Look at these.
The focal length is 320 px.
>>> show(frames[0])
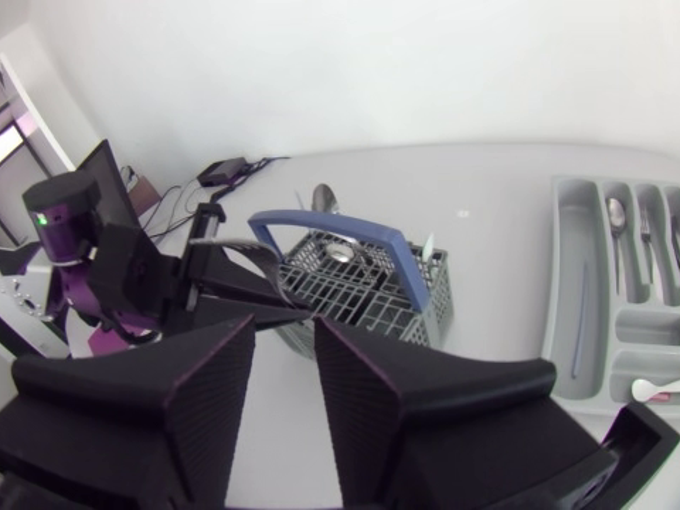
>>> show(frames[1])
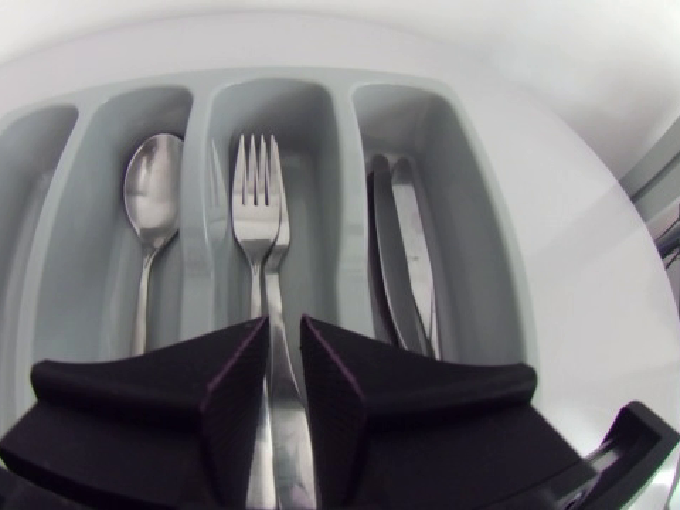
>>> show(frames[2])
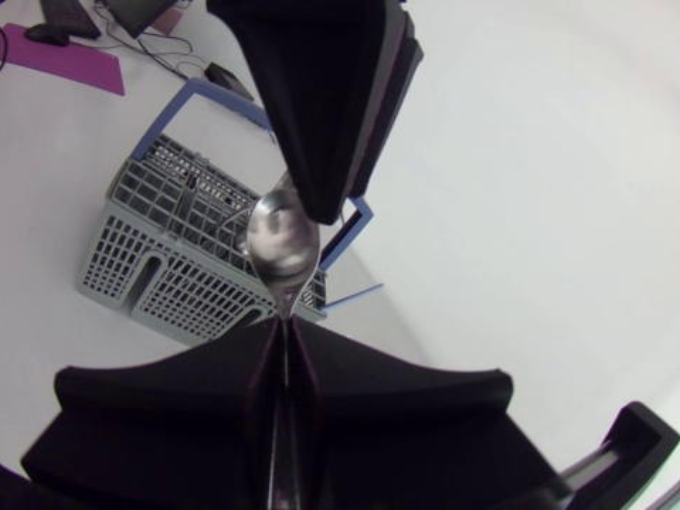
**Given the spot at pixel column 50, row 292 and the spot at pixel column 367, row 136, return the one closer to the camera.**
The spot at pixel column 367, row 136.

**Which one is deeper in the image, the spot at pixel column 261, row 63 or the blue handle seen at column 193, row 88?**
The blue handle seen at column 193, row 88.

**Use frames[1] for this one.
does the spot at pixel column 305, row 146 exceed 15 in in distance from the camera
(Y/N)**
N.

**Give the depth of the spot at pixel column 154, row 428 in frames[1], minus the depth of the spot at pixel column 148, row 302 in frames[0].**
-5.8 in.

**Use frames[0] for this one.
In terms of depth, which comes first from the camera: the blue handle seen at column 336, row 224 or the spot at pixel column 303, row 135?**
The blue handle seen at column 336, row 224.

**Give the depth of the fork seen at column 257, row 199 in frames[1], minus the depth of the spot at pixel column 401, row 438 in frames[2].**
4.6 in.

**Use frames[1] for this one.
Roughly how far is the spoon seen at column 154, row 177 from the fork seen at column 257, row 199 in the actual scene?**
Approximately 2.2 in.

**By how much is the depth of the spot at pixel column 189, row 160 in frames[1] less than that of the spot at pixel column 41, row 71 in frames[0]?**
55.0 in.

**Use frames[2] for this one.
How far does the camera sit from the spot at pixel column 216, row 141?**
Approximately 27.3 in.

